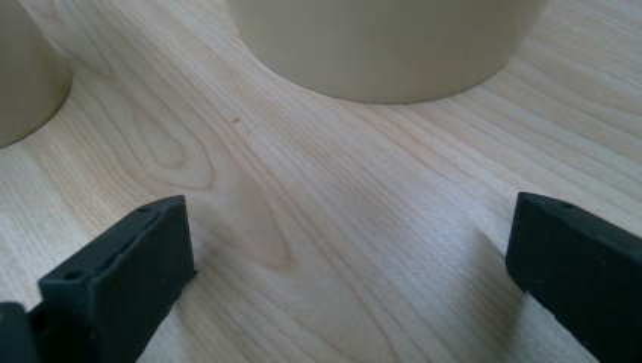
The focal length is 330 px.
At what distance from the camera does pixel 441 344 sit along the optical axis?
0.283 feet

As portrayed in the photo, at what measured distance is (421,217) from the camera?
0.10 m

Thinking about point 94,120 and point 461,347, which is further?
point 94,120

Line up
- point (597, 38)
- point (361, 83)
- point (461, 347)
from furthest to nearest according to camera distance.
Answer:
point (597, 38) → point (361, 83) → point (461, 347)

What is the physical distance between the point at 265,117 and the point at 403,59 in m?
0.05

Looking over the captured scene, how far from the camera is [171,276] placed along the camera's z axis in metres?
0.07

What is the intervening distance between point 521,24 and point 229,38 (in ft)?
0.37

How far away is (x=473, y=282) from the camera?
0.09 m

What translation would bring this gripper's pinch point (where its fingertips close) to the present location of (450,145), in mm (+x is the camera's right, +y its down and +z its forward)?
(37, -19, 2)

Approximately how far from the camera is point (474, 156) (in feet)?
0.37

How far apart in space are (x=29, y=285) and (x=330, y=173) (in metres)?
0.09

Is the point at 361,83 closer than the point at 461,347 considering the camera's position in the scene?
No

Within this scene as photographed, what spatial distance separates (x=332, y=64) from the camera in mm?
112

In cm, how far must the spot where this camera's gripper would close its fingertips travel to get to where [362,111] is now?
3.4

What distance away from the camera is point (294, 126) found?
0.388ft

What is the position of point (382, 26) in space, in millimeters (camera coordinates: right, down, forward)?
(18, -45, 96)

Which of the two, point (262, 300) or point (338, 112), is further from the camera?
point (338, 112)

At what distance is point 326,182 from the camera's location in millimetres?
108

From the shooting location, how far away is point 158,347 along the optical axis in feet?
0.28

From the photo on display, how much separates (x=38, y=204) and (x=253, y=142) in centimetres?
7.1

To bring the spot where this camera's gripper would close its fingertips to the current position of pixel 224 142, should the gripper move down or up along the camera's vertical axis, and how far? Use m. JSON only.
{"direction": "up", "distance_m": 0.020}

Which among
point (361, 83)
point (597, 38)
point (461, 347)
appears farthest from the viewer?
point (597, 38)

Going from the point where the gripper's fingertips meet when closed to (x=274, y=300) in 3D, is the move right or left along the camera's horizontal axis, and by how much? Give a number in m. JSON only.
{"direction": "left", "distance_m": 0.021}

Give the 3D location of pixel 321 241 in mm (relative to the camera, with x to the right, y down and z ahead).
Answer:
(0, 18, 99)

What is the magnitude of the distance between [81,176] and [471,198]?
129mm

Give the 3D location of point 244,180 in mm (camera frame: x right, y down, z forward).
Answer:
(-25, 0, 108)
